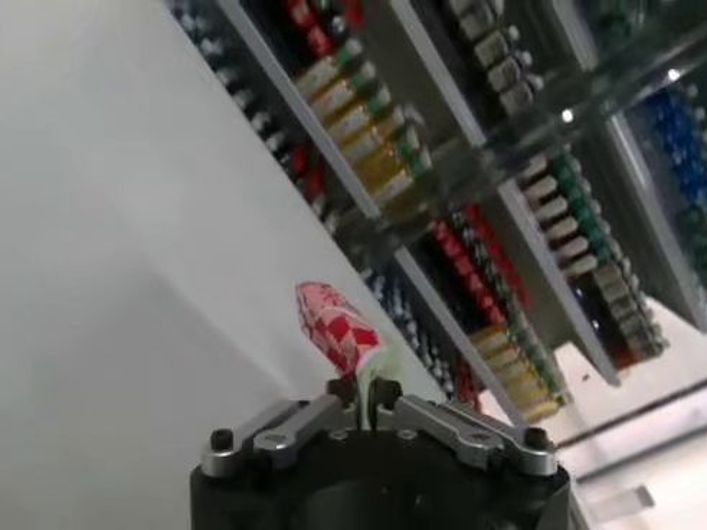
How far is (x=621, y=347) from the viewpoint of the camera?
5.226 ft

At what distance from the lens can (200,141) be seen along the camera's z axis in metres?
0.383

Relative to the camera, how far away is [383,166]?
52.09 inches

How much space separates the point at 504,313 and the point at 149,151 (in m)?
1.372

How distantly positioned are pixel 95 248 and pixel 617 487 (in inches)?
115.45

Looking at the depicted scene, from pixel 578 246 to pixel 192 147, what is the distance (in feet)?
4.396

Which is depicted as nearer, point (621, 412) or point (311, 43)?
point (311, 43)

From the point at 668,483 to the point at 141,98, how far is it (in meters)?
3.006

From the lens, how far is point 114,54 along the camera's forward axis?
0.333 metres

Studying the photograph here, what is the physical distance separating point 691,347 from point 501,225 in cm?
115.7

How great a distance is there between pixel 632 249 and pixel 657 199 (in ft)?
1.177

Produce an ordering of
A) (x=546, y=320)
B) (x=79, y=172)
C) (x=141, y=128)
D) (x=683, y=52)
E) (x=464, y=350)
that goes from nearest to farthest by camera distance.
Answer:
(x=79, y=172), (x=141, y=128), (x=683, y=52), (x=464, y=350), (x=546, y=320)

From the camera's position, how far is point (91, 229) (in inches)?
9.11

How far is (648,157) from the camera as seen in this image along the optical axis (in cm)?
138.5

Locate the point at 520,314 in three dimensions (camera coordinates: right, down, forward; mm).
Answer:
(540, 161, 1548)

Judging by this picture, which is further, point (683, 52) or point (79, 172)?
point (683, 52)

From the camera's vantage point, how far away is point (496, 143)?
50.23 inches

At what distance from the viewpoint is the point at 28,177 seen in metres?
0.212

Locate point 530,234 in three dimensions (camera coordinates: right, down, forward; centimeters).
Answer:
(52.3, -9.1, 141.6)

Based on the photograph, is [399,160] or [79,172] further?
[399,160]

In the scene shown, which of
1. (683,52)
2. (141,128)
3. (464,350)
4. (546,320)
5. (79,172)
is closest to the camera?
(79,172)

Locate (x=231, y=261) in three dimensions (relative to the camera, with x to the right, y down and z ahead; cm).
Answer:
(-8.7, -0.2, 33.1)

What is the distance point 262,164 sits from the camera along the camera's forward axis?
478 mm
